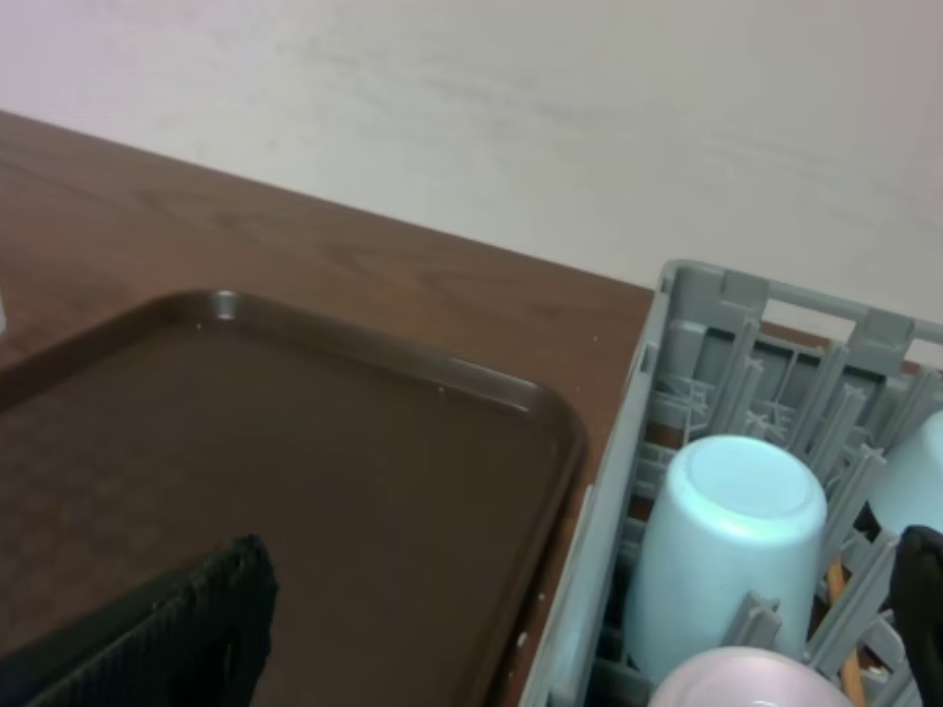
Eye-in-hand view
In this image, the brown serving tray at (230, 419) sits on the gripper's left.
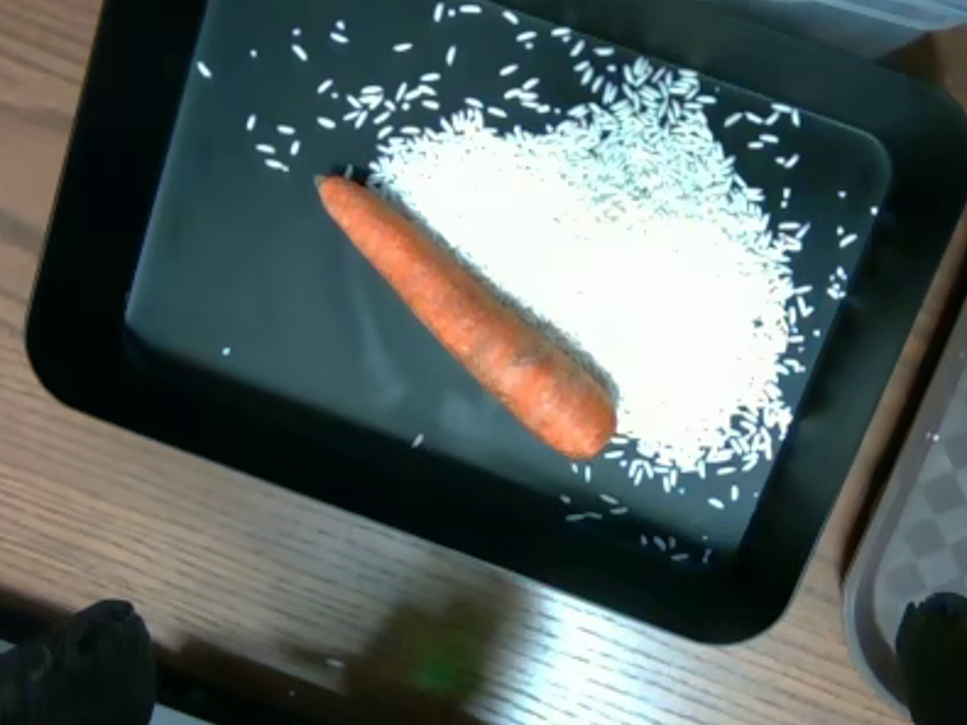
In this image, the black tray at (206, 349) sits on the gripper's left.
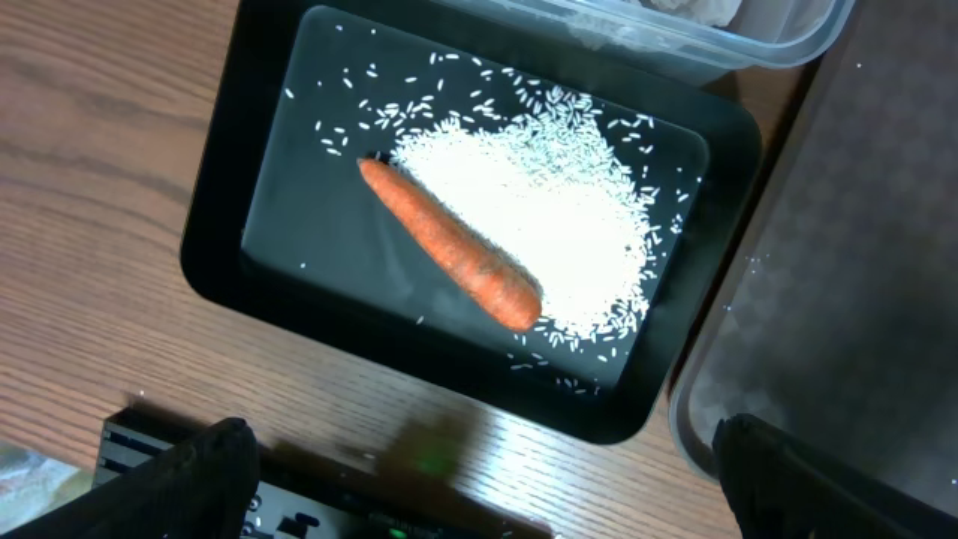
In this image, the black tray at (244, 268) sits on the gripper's left.
